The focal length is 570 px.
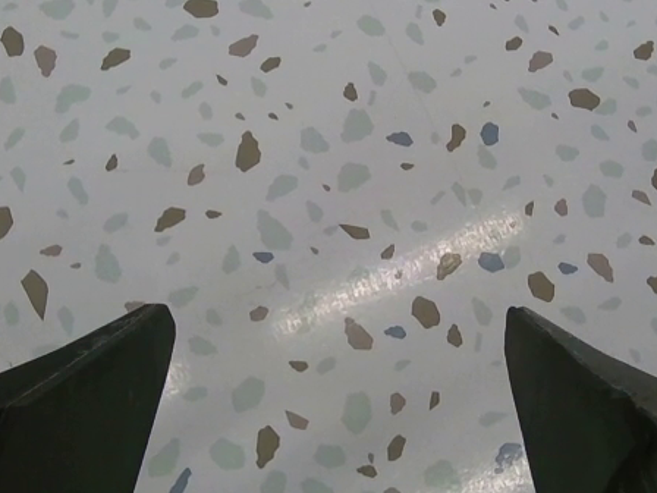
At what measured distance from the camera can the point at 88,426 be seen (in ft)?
0.35

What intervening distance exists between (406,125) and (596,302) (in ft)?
0.51

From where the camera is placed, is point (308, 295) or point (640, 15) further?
point (640, 15)

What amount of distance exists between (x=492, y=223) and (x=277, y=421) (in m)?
0.17

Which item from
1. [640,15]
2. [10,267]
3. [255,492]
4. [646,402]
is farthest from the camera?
[640,15]

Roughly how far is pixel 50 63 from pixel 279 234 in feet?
0.56

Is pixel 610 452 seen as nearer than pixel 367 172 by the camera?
Yes

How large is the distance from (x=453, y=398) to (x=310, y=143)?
0.551ft

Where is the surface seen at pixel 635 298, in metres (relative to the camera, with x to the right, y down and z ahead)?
(0.183, 0.031, 0.329)

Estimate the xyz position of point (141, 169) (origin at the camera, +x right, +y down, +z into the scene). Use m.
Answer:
(-0.107, -0.044, 0.333)

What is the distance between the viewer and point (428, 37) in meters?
0.36

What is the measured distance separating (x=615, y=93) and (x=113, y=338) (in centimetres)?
35.5

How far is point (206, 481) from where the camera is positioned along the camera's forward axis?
297mm

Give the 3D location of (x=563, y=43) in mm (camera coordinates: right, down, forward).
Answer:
(157, -136, 366)

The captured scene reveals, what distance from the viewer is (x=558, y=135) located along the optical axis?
35.0 centimetres

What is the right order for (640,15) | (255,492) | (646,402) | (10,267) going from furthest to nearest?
(640,15), (10,267), (255,492), (646,402)

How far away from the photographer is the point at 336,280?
1.061ft

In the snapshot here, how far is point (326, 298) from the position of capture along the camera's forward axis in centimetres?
32.1

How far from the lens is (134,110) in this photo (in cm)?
34.1

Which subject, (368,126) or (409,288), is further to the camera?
(368,126)

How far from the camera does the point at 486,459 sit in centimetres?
30.5

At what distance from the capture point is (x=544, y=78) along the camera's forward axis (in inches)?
14.15

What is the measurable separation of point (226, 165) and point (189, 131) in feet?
0.10
